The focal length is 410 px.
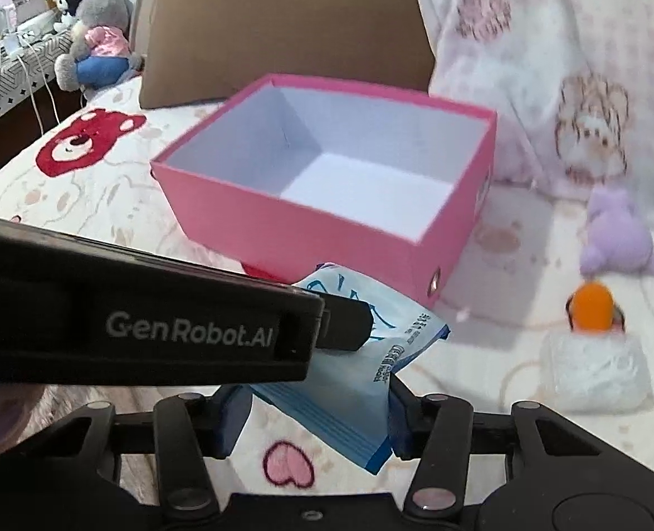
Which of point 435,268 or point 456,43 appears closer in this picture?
point 435,268

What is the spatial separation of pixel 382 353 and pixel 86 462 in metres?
0.091

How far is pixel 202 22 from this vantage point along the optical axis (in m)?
0.635

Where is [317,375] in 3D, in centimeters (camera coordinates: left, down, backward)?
(0.3, 3.3, -12.1)

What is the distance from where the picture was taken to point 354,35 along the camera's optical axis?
0.539m

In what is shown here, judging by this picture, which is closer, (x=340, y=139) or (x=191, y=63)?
(x=340, y=139)

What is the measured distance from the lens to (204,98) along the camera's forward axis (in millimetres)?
692

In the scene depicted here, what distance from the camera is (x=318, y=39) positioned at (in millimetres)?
564

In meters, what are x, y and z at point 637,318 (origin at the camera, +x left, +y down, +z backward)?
(-0.288, 0.045, -0.304)

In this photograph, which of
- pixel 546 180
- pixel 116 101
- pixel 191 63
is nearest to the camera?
pixel 546 180

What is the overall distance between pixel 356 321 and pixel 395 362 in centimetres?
1.9

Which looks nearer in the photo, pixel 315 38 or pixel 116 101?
pixel 315 38

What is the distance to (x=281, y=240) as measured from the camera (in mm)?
339

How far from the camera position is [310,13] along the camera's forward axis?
550 millimetres

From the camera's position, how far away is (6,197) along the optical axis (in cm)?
60.2

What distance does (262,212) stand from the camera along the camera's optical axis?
0.328m

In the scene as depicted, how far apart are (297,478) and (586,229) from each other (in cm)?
36.4

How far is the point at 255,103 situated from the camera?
1.561 ft

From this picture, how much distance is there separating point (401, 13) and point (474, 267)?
1.213 ft

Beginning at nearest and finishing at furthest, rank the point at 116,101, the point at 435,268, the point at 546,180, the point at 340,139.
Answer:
the point at 435,268
the point at 546,180
the point at 340,139
the point at 116,101

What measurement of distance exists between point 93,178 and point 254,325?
64.9 cm

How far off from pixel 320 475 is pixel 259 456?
43 mm

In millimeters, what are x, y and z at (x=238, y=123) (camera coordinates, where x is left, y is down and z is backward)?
(103, -170, -466)
